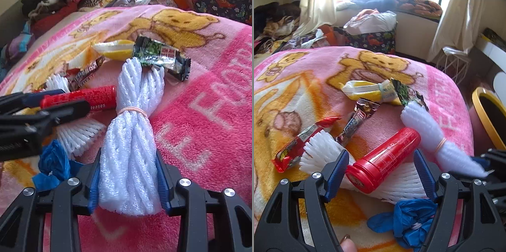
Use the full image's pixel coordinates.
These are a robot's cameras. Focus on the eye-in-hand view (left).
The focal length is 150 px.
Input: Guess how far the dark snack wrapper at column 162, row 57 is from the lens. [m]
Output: 0.171 m or so.
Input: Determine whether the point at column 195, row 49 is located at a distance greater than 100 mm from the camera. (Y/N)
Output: Y
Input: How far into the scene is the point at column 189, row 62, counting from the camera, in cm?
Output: Estimated at 16.6 cm.
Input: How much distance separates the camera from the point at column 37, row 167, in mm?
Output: Roughly 179 mm from the viewpoint.
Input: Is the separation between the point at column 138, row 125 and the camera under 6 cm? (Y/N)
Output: N
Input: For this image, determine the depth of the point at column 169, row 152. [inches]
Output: The depth is 5.1 in.
